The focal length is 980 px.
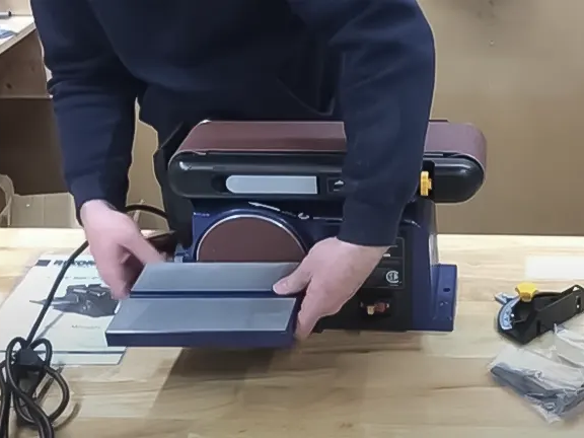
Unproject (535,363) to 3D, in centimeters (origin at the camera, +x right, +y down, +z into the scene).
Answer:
(19, 11, 78)

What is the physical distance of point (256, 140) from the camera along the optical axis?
791 mm

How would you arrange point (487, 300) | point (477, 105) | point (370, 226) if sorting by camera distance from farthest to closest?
1. point (477, 105)
2. point (487, 300)
3. point (370, 226)

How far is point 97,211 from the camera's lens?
0.89 m

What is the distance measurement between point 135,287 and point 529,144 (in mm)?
1307

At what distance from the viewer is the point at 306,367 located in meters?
0.80

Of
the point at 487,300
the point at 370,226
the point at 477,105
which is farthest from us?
the point at 477,105

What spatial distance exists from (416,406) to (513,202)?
1.29 meters

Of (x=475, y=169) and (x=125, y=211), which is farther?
(x=125, y=211)

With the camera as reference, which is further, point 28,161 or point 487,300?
point 28,161

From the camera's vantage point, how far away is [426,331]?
33.1 inches

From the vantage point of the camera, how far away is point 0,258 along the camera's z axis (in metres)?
1.00

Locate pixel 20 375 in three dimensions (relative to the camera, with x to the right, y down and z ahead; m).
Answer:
(-0.22, 0.13, 0.79)

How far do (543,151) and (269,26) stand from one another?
117cm

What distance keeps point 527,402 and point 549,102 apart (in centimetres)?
123

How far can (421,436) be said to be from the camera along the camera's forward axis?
72 cm

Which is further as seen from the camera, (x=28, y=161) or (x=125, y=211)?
(x=28, y=161)

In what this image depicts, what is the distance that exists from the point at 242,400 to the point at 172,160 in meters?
0.20

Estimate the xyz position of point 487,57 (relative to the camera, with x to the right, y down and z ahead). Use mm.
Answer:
(366, -304, 1853)

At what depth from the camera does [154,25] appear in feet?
2.84

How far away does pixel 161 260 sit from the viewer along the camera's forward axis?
86cm

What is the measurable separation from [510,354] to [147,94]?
43 centimetres

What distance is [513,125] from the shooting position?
1901 mm
